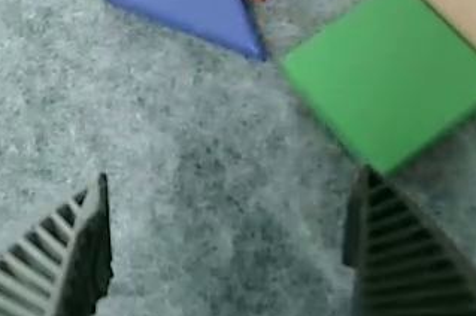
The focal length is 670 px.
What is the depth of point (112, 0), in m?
0.177
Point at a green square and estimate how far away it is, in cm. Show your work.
Position in the image: (391, 75)
Opposite edges: (323, 124), (454, 30)
Size in pixels = sqrt((454 - 323)^2 + (124 - 30)^2) = 161 px
True size: about 3.7 cm
Distance from the camera = focal length * true size / size in pixels = 670 * 3.7 / 161 = 15.4 cm
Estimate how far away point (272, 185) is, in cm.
15.9
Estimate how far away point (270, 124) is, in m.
0.164
